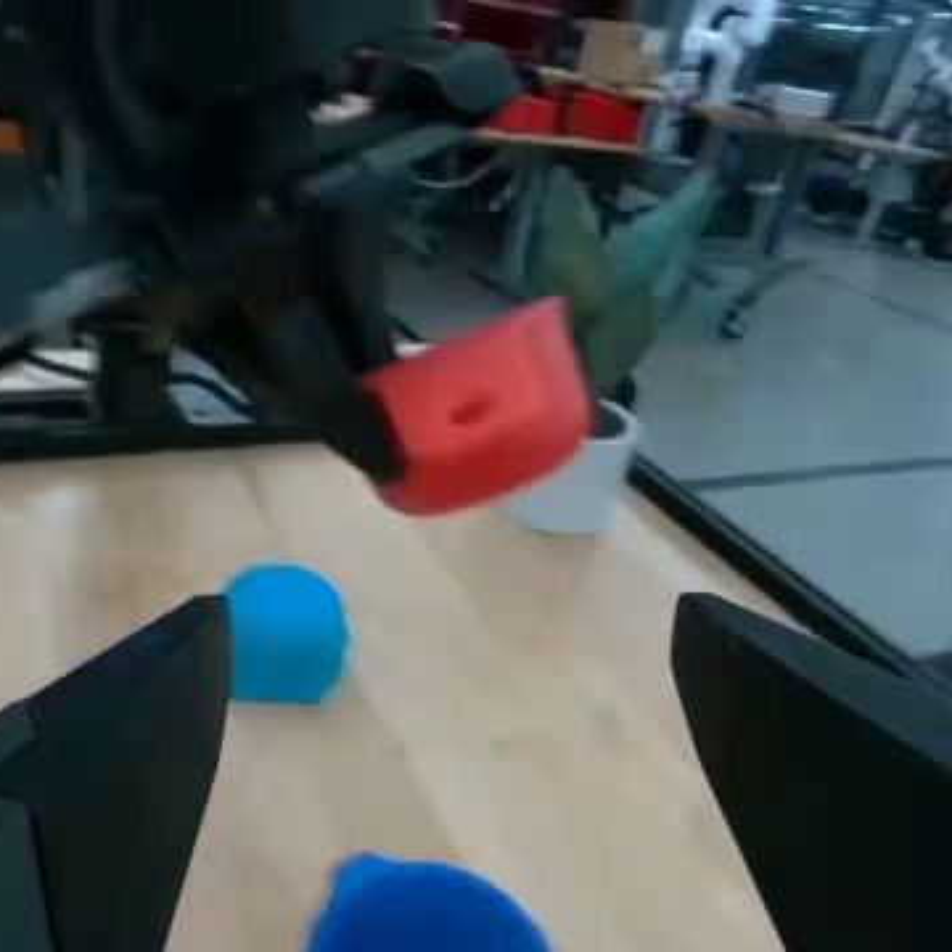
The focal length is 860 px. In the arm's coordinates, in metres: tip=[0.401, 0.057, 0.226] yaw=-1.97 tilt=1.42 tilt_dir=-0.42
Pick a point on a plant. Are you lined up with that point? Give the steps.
Plant: at (601, 273)
Where the gripper would land if it went straight down: below the picture
Gap right in the picture ≈ 0.137 m
Gap up in the picture ≈ 0.418 m
Picture right, in the arm's axes = (cos(yaw), sin(yaw)) = (cos(-1.97), sin(-1.97)) = (-0.389, -0.921)
Picture up, in the arm's axes = (-sin(yaw), cos(yaw)) = (0.921, -0.389)
Move = gap right × picture right + gap up × picture up = 0.137 × (-0.389, -0.921) + 0.418 × (0.921, -0.389) = (0.332, -0.289) m
Target = tip + move = (0.401, 0.057) + (0.332, -0.289) = (0.733, -0.232) m
Distance to move = √(0.332² + (-0.289)²) = 0.440 m
Lined up (within 0.02 m)? 0.440 ≥ 0.02, so no
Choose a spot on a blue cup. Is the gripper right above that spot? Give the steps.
Blue cup: at (405, 903)
Where the gripper would land if it went straight down: below the picture
Gap right in the picture ≈ 0.020 m
Gap up in the picture ≈ 0.093 m
Picture right, in the arm's axes = (cos(yaw), sin(yaw)) = (cos(-1.97), sin(-1.97)) = (-0.389, -0.921)
Picture up, in the arm's axes = (-sin(yaw), cos(yaw)) = (0.921, -0.389)
Move = gap right × picture right + gap up × picture up = 0.020 × (-0.389, -0.921) + 0.093 × (0.921, -0.389) = (0.078, -0.055) m
Target = tip + move = (0.401, 0.057) + (0.078, -0.055) = (0.479, 0.002) m
Distance to move = √(0.078² + (-0.055)²) = 0.095 m
Lined up (within 0.02 m)? 0.095 ≥ 0.02, so no
